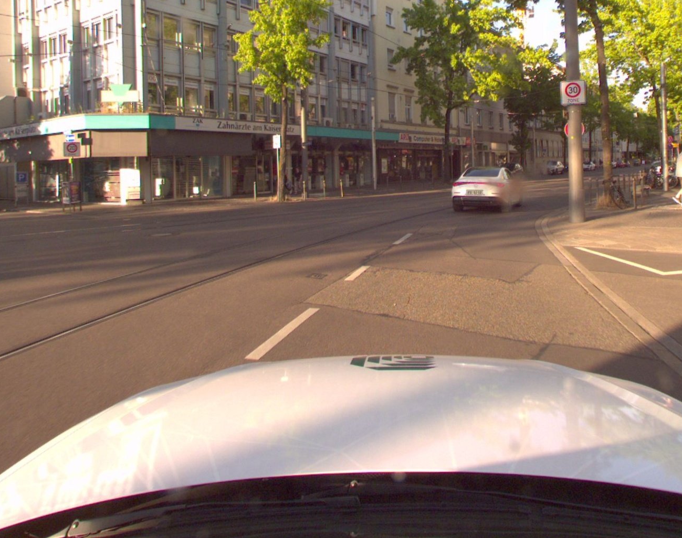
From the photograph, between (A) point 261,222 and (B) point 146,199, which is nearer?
(A) point 261,222

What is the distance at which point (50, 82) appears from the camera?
1121 inches

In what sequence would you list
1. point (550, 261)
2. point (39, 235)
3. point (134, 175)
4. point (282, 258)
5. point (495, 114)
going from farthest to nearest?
point (495, 114) > point (134, 175) > point (39, 235) > point (282, 258) > point (550, 261)

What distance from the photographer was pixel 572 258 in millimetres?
8125

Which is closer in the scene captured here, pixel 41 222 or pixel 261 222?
pixel 261 222

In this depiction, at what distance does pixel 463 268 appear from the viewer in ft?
24.7

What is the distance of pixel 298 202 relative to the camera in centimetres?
2444

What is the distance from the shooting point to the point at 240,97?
28.2 metres

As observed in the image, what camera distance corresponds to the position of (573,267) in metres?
7.40

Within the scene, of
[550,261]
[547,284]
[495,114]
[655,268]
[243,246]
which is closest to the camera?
[547,284]

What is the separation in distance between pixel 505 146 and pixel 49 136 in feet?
164

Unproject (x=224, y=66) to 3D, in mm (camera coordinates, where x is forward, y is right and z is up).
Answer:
(26608, -6261, 10784)

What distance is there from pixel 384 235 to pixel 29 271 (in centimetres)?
630

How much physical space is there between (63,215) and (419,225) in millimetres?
15727

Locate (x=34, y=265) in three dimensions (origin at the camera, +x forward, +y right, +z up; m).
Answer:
(8.91, -4.93, 0.14)

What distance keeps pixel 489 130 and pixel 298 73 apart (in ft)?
121

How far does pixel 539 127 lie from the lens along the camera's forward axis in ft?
217

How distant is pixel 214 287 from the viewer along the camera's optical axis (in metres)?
6.93

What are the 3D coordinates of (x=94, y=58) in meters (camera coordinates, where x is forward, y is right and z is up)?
(25.44, -12.46, 10.55)

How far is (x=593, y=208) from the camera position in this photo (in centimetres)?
1542

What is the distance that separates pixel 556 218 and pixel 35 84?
1152 inches

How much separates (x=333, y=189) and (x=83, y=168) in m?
14.5

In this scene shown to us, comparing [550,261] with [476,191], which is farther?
[476,191]
